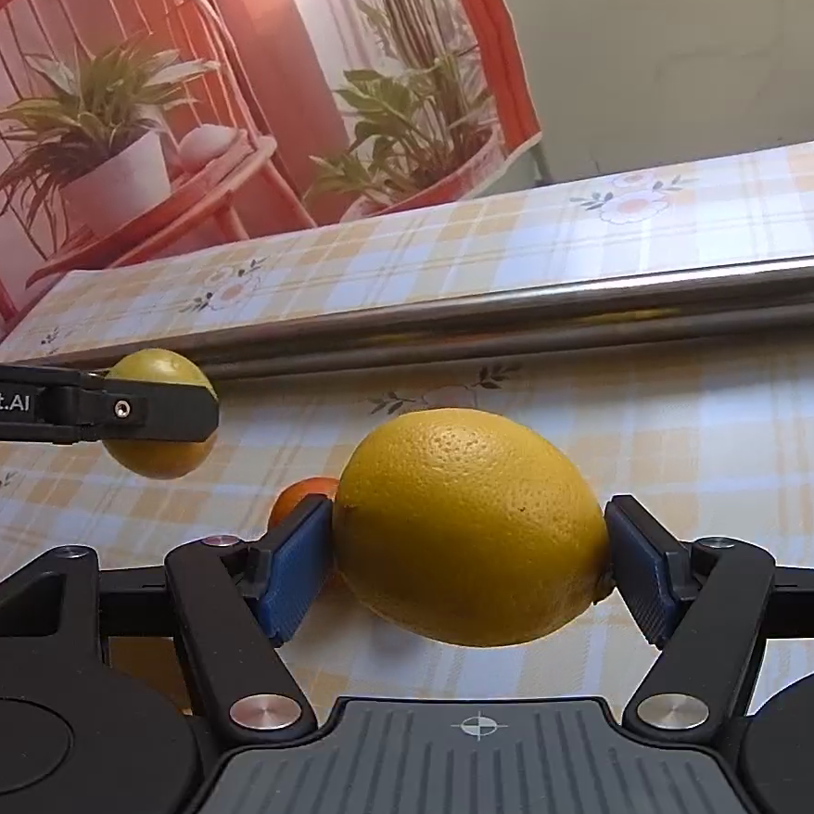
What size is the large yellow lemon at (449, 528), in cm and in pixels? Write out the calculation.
Real size ≈ 5.1 cm
Edge pixels: (334, 537), (603, 518)
Apparent size = √((603 - 334)² + (537 - 518)²) = 270 px
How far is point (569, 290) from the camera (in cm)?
27.3
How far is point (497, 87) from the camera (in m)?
1.108
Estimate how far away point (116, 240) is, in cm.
74.8
